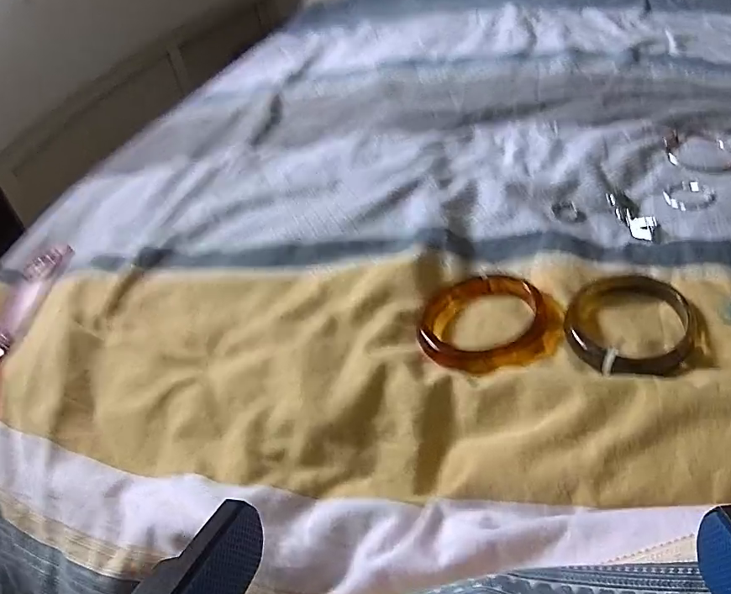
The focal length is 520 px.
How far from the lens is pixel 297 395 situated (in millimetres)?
293

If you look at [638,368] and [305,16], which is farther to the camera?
[305,16]

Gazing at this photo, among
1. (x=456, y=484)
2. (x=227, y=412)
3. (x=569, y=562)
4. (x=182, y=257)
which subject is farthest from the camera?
(x=182, y=257)

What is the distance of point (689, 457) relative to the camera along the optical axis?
0.607 feet

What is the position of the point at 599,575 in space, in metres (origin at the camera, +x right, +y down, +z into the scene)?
(0.082, 0.102, 0.155)

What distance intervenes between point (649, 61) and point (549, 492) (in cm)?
60.1

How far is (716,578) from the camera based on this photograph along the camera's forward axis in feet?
0.249

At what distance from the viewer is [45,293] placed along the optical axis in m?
0.517

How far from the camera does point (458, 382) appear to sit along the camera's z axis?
264mm

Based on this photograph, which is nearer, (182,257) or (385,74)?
(182,257)

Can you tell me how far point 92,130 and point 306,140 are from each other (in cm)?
110.9

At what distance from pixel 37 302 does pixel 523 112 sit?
1.870 ft

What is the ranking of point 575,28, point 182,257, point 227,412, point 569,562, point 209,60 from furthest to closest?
point 209,60 → point 575,28 → point 182,257 → point 227,412 → point 569,562

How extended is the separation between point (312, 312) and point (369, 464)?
12.2 cm

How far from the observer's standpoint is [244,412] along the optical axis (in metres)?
0.304

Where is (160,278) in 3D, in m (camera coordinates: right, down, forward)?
(-0.181, -0.020, 0.432)

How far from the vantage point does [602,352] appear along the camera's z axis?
0.244 meters

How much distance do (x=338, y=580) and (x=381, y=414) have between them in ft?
0.299

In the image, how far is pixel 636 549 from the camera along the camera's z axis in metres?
0.164

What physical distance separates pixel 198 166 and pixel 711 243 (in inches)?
21.12

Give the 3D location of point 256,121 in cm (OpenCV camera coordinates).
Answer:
(-15.2, -23.3, 65.6)

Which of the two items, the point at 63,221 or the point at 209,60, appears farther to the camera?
the point at 209,60

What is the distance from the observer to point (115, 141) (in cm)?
140.4
